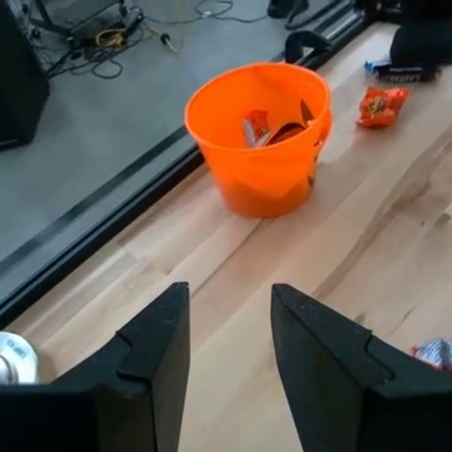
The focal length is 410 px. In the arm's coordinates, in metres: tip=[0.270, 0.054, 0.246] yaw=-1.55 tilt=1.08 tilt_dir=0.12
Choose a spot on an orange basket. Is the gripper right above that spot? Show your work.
Orange basket: pixel (264, 132)
Going straight down, the gripper lands: below the picture
Error right in the picture: about 0.034 m
Error up in the picture: about 0.335 m
Picture right, in the arm's axes = (cos(yaw), sin(yaw)) = (cos(-1.55), sin(-1.55)) = (0.021, -1.000)
Picture up, in the arm's axes = (-sin(yaw), cos(yaw)) = (1.000, 0.021)
Move = error right * picture right + error up * picture up = 0.034 * (0.021, -1.000) + 0.335 * (1.000, 0.021) = (0.336, -0.027) m
Goal = tip + move = (0.270, 0.054) + (0.336, -0.027) = (0.606, 0.027) m
Length of the move = sqrt(0.336^2 + (-0.027)^2) = 0.337 m
Lined up (within 0.02 m)? 0.337 >= 0.02, so no
